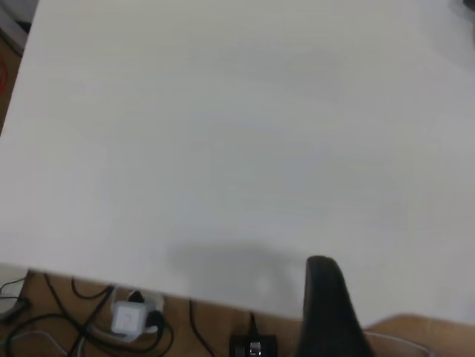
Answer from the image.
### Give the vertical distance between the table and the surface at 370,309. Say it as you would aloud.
zero centimetres

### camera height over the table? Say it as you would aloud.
forty-seven centimetres

